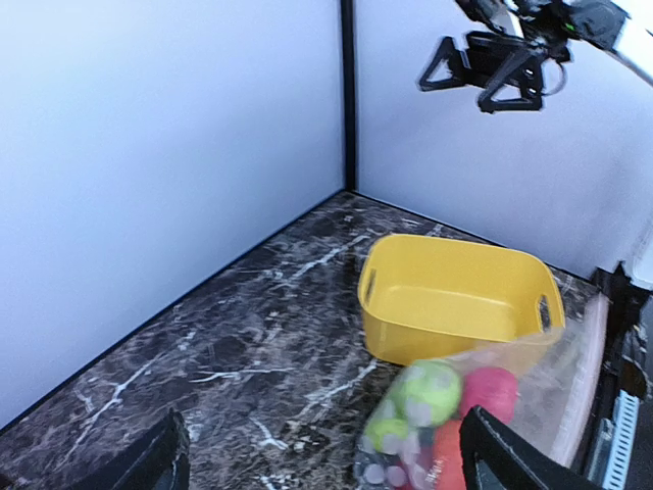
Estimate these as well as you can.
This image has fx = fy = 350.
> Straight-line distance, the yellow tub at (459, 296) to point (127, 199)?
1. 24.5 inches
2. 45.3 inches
1
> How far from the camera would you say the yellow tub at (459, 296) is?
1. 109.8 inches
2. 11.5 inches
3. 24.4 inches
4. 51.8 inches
3
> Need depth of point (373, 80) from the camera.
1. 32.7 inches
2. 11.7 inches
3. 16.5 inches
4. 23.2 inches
1
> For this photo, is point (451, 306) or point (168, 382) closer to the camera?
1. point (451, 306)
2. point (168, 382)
2
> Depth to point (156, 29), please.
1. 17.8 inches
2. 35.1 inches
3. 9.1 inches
1
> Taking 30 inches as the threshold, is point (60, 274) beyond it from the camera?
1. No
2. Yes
1
